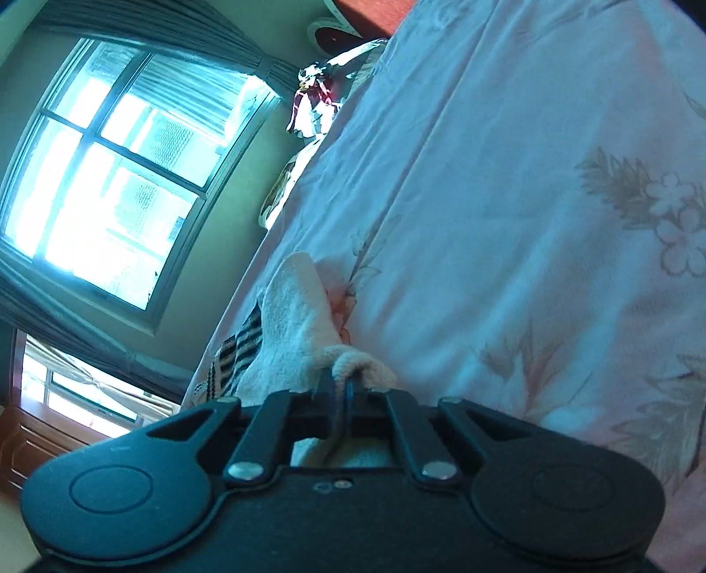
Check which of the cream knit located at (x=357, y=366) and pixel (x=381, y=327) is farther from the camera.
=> Pixel (x=381, y=327)
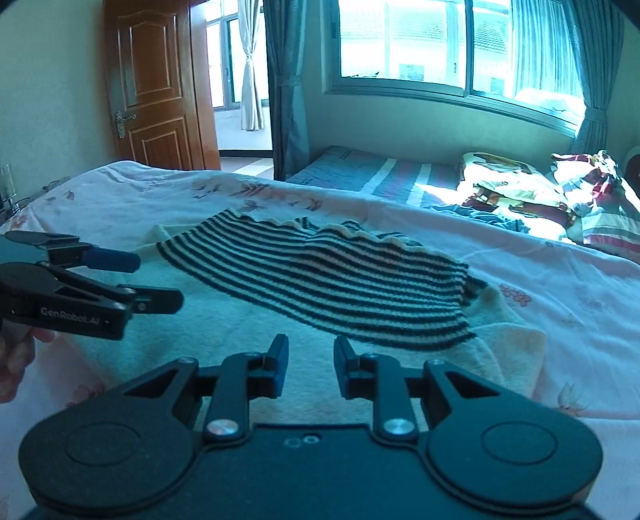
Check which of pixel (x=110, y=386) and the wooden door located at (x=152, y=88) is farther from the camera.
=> The wooden door located at (x=152, y=88)
